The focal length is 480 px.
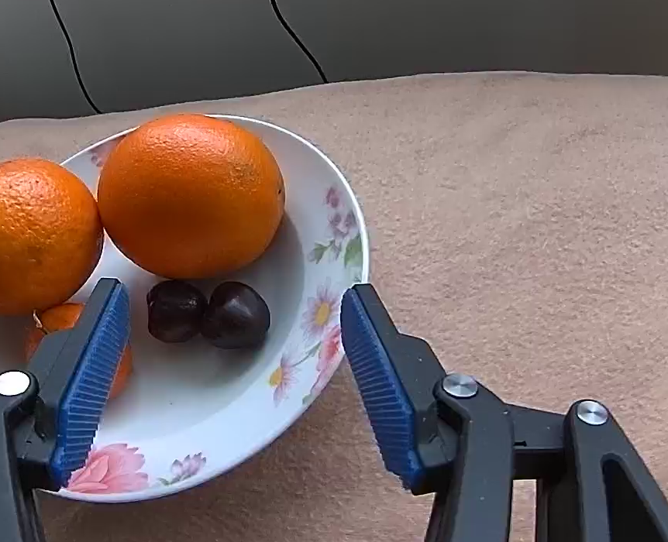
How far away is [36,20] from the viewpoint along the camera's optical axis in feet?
1.15

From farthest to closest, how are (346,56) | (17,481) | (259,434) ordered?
(346,56)
(259,434)
(17,481)

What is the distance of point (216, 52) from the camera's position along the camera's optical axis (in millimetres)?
380

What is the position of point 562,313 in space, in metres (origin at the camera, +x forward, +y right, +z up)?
(0.169, 0.088, -0.020)

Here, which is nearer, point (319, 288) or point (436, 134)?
point (319, 288)

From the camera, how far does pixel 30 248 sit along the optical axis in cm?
13.4

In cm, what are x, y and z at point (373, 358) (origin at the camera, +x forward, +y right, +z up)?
(9.8, 0.8, -1.8)

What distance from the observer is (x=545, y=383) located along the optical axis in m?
0.15

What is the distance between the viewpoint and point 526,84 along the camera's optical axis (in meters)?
0.24

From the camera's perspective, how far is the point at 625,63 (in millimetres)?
365

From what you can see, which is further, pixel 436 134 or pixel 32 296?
pixel 436 134

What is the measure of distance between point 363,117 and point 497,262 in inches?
4.40

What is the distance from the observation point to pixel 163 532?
137 millimetres

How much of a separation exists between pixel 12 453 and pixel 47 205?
110 millimetres

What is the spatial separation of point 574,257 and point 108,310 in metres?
0.17

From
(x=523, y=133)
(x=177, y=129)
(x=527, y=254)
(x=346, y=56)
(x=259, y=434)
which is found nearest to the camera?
(x=259, y=434)

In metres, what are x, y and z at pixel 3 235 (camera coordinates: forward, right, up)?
(0.128, -0.106, 0.007)

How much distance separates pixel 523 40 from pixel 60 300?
1.295ft

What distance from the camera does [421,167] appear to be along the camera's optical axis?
219 mm

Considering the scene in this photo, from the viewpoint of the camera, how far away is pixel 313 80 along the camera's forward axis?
0.40 m

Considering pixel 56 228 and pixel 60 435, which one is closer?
pixel 60 435

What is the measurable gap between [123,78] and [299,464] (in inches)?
16.05

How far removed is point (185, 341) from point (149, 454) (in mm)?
50
